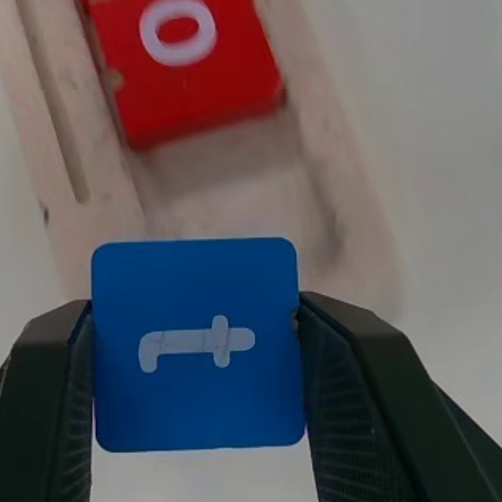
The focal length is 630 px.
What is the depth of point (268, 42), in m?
0.12
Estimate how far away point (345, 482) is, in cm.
7.5
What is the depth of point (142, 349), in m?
0.09
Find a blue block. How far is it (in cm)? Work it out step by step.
Location: (198, 370)
Edge pixels: (193, 240), (201, 447)
Apparent size = sqrt((201 - 193)^2 + (447 - 240)^2) = 207 px
Physical size: about 3.1 cm
Distance from the camera = focal length * physical size / apparent size = 630 * 3.1 / 207 = 9.4 cm
